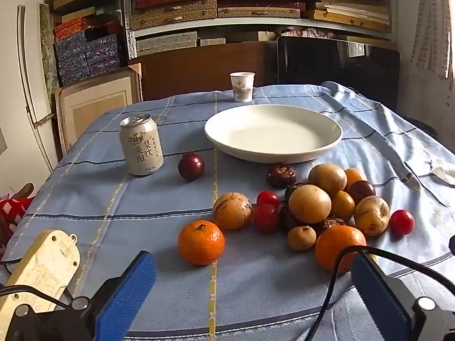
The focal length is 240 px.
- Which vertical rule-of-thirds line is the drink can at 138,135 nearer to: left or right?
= left
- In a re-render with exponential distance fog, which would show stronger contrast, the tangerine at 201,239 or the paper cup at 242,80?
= the tangerine
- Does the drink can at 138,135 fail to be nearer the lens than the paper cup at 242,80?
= no
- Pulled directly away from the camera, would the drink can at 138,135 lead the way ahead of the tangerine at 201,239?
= yes
